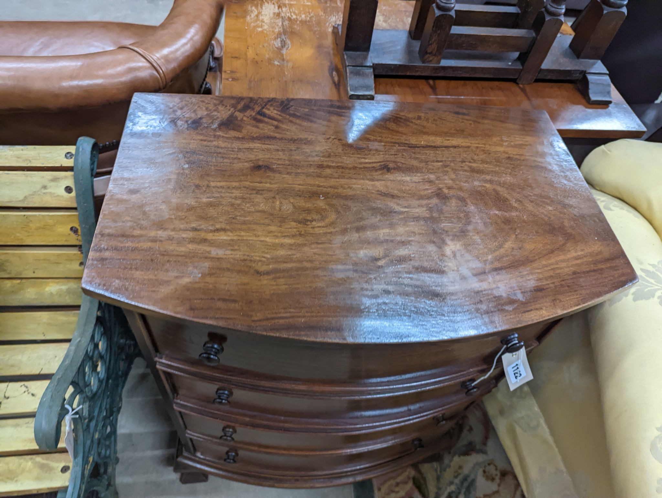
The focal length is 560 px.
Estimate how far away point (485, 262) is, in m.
0.717
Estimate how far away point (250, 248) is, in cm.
69.1
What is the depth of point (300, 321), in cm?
64.5
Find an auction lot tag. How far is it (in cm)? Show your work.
Pixel: (516, 368)
Endpoints: (514, 352), (518, 386)
Apparent size = √((518 - 514)² + (386 - 352)²) = 34 px
Physical size ≈ 5.0 cm
Depth = focal length · physical size / apparent size = 560 · 5.0 / 34 = 82.4 cm
